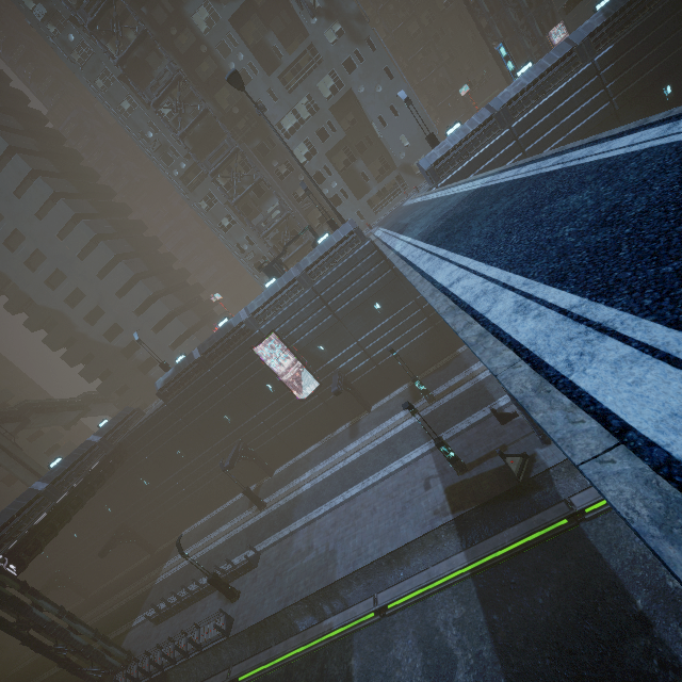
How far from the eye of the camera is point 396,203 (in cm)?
3841

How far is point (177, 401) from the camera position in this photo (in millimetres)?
31812

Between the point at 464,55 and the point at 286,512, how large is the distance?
241 ft

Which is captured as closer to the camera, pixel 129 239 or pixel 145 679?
pixel 145 679

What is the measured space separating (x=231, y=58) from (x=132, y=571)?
183 ft

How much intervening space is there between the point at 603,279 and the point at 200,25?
46.2 metres

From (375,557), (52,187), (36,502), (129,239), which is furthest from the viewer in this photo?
(129,239)

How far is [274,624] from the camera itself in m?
19.5

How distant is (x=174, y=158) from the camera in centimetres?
3775

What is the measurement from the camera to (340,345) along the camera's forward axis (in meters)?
29.7

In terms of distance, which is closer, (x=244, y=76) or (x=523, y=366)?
(x=523, y=366)

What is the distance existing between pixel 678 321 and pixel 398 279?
25.7m

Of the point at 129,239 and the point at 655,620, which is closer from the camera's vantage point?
the point at 655,620

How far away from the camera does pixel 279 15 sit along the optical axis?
3678 centimetres

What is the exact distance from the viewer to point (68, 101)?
61.9 metres

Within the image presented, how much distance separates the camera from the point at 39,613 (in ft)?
73.9

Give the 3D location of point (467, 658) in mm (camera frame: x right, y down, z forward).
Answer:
(4811, 12079, 12992)

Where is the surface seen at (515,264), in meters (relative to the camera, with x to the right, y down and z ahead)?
(2.53, -1.11, 4.96)

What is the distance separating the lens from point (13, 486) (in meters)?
44.4

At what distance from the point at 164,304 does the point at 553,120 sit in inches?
1710

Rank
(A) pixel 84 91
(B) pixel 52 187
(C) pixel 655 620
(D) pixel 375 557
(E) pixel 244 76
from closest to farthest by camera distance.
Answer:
(C) pixel 655 620, (D) pixel 375 557, (E) pixel 244 76, (B) pixel 52 187, (A) pixel 84 91

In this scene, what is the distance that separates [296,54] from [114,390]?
47036mm

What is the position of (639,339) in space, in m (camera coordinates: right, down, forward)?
(2.20, -0.01, 2.51)
